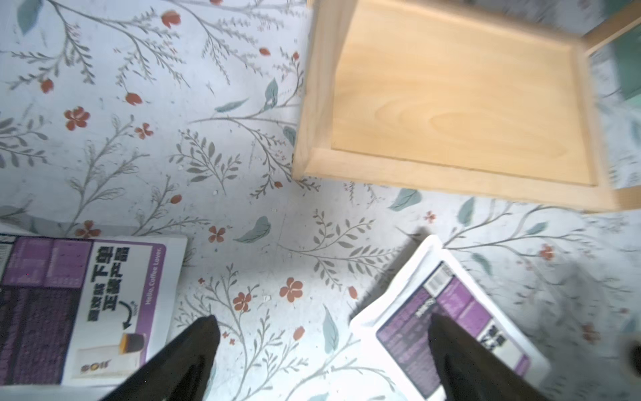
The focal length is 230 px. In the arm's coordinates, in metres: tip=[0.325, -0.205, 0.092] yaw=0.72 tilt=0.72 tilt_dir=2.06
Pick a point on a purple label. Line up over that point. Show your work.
Purple label: at (82, 305)
Going straight down, the gripper lands at: (300, 297)
Offset right in the image ≈ -0.131 m
Offset up in the image ≈ 0.001 m
Image right, in the arm's axes = (cos(yaw), sin(yaw)) = (cos(0.72), sin(0.72)) = (0.752, 0.659)
Image up, in the arm's axes = (-sin(yaw), cos(yaw)) = (-0.659, 0.752)
Move = offset right × image right + offset up × image up = -0.131 × (0.752, 0.659) + 0.001 × (-0.659, 0.752) = (-0.099, -0.086) m
Target = tip + move = (0.325, -0.205) + (-0.099, -0.086) = (0.226, -0.291) m
Distance to move = √((-0.099)² + (-0.086)²) = 0.131 m
Lined up before the move (within 0.02 m)? 0.131 ≥ 0.02, so no
